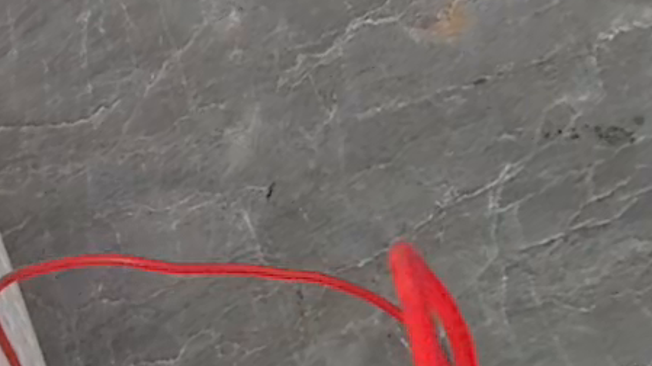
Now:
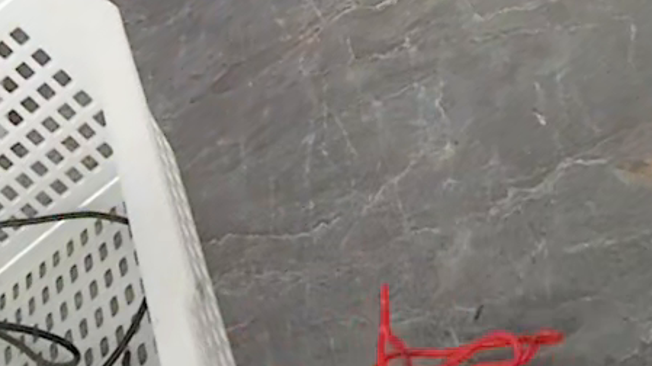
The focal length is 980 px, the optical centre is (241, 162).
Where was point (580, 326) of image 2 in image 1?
[373, 195]
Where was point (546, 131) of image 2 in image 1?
out of view
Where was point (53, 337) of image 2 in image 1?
out of view
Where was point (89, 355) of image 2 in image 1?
out of view
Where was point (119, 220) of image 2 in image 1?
out of view
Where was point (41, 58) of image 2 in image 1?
out of view
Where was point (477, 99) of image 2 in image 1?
out of view
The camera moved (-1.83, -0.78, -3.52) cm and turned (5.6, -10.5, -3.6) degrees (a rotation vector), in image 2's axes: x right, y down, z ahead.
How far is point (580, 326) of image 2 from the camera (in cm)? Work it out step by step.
Same point in image 1: (373, 195)
Lens distortion: small, but non-square pixels can throw off triangulation
Estimated depth ≈ 33.0 cm
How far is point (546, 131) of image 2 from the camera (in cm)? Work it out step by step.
Same point in image 1: out of view, so can't triangulate
Estimated depth ≈ 37.0 cm
